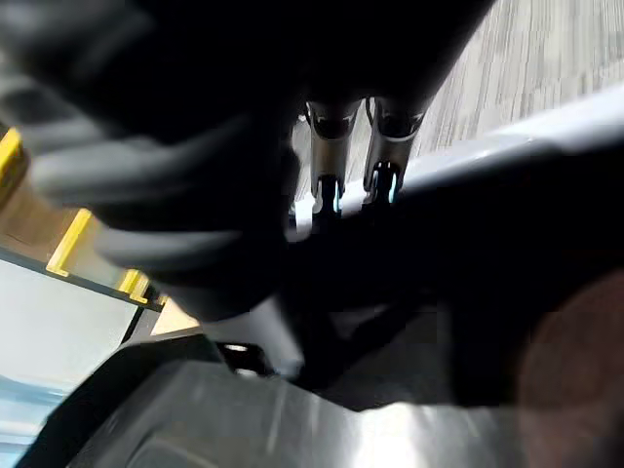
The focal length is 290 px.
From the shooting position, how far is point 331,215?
127mm

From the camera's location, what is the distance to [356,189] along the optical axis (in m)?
0.14

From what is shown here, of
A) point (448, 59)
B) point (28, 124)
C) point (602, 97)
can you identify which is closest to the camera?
point (28, 124)

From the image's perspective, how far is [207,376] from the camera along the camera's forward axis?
0.17 metres

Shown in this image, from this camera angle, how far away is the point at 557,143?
0.12 metres

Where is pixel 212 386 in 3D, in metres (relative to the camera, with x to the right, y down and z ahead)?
(-0.051, 0.078, 0.162)

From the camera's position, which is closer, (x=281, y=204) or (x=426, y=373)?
(x=281, y=204)

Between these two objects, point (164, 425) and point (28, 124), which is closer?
point (28, 124)

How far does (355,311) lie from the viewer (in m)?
0.12

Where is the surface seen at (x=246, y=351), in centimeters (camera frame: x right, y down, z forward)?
(-2.0, 3.6, 10.1)

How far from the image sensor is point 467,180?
4.34 inches

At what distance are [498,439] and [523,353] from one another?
0.03 m

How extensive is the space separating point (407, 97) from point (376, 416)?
0.359 ft

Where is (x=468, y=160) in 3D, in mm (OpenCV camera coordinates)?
(63, -33, 112)

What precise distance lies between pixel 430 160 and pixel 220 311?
0.10 m

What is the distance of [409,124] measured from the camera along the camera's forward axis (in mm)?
92

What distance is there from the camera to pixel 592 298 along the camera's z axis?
93 millimetres

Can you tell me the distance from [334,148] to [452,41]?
53 millimetres

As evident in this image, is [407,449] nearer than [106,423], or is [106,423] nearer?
[407,449]

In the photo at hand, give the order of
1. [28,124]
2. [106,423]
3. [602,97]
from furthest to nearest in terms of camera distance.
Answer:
[106,423] > [602,97] > [28,124]

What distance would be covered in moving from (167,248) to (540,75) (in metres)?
0.78

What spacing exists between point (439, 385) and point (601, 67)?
0.70m

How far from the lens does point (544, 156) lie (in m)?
0.12
